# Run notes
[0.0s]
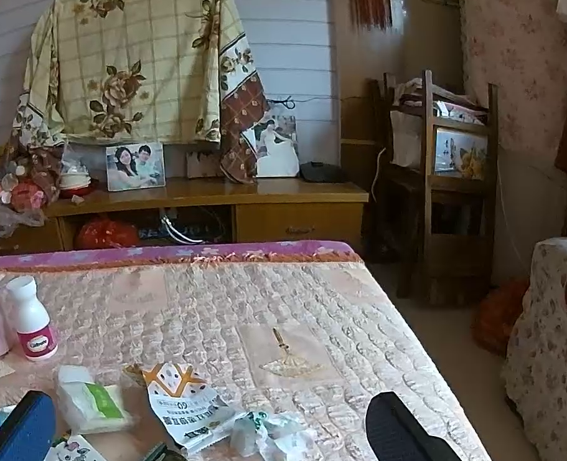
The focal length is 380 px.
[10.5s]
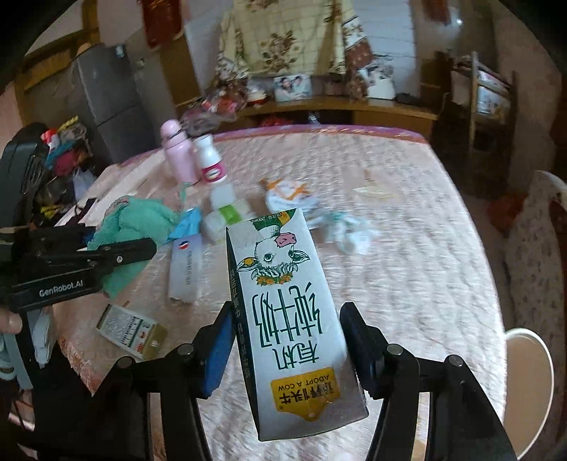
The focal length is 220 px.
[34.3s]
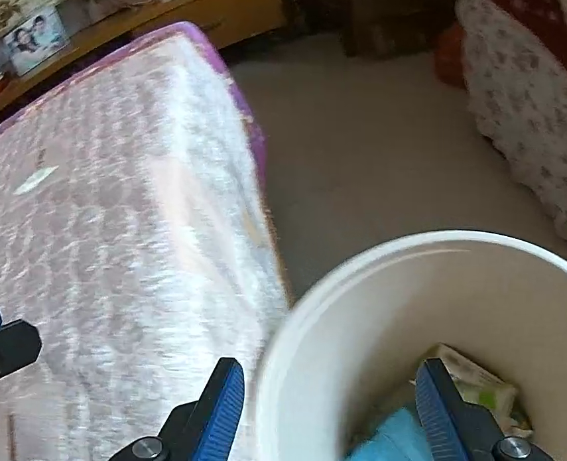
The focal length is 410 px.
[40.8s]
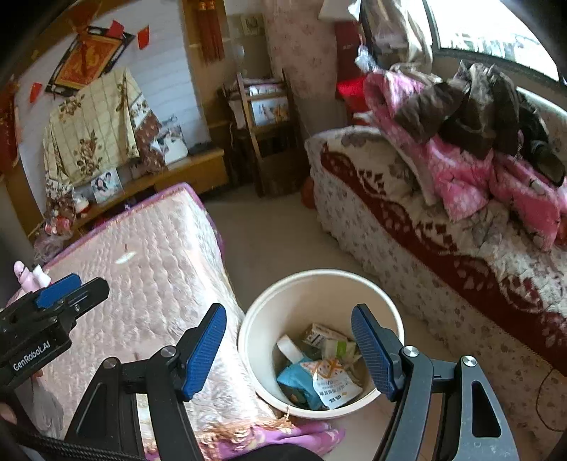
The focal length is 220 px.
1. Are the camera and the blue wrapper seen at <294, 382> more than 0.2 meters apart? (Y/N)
Y
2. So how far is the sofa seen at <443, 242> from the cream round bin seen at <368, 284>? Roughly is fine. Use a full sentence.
A string stretched from the sofa seen at <443, 242> to the cream round bin seen at <368, 284> would measure 0.2 meters.
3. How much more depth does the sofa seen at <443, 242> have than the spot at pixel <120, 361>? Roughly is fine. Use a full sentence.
Along the optical axis, the sofa seen at <443, 242> is offset behind the spot at pixel <120, 361> by 0.2 meters.
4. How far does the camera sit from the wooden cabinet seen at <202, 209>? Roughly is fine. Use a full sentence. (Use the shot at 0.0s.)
The camera sees the wooden cabinet seen at <202, 209> at a depth of 1.6 meters.
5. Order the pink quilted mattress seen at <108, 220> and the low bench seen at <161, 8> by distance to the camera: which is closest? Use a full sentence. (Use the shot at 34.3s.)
Of the pink quilted mattress seen at <108, 220> and the low bench seen at <161, 8>, the one in front from the camera's view is the pink quilted mattress.
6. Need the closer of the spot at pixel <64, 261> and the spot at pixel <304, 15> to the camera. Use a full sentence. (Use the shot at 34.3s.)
Between the spot at pixel <64, 261> and the spot at pixel <304, 15>, the lens is nearest to the spot at pixel <64, 261>.
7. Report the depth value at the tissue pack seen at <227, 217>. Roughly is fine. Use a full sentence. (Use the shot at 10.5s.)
Along the camera's viewing axis, the tissue pack seen at <227, 217> is 0.3 meters out.
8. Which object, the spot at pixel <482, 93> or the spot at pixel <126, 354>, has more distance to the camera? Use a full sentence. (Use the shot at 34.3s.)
Looking at the spot at pixel <482, 93> and the spot at pixel <126, 354>, the one further back is the spot at pixel <482, 93>.
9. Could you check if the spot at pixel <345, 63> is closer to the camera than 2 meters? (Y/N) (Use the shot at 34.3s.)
Y
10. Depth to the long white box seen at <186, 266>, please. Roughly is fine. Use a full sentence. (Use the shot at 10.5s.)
The depth at the long white box seen at <186, 266> is 0.3 meters.
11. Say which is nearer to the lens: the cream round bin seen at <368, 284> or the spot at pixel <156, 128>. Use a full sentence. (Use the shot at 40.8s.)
Checking the cream round bin seen at <368, 284> against the spot at pixel <156, 128>, the one with less depth is the cream round bin seen at <368, 284>.
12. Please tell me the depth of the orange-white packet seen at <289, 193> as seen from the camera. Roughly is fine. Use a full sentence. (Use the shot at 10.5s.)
The orange-white packet seen at <289, 193> appears at a camera distance of 0.3 meters.
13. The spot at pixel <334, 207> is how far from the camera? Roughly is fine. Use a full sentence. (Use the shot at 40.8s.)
In camera coordinates, the spot at pixel <334, 207> has a depth of 0.9 meters.
